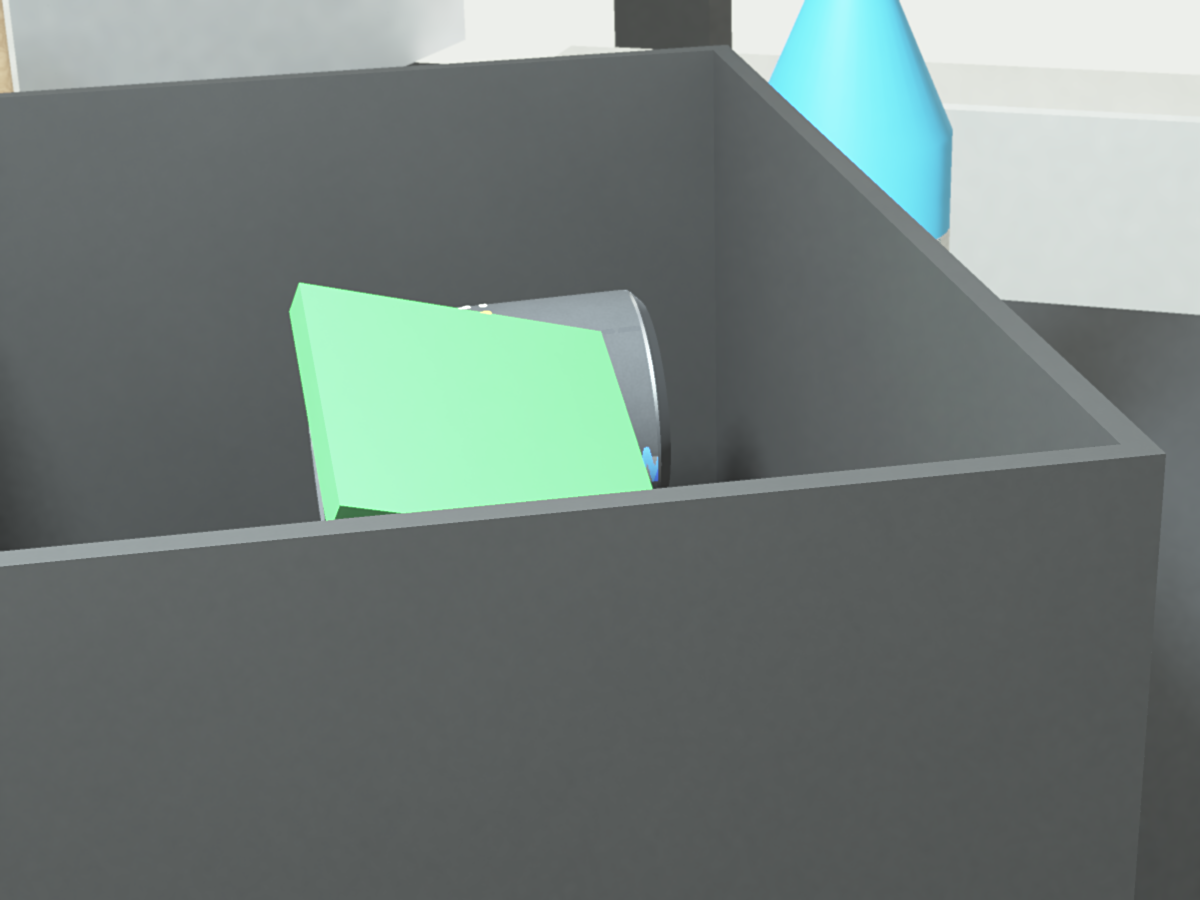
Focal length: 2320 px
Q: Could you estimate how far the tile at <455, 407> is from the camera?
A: roughly 60.5 cm
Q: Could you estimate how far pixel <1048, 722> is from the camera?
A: roughly 50.0 cm
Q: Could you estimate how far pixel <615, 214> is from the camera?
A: roughly 85.4 cm
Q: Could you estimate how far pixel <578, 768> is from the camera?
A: roughly 48.3 cm
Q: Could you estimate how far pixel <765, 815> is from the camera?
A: roughly 49.6 cm
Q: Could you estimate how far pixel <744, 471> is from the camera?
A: roughly 85.1 cm
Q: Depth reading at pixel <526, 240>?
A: roughly 85.2 cm
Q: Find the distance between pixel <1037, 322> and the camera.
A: roughly 121.3 cm
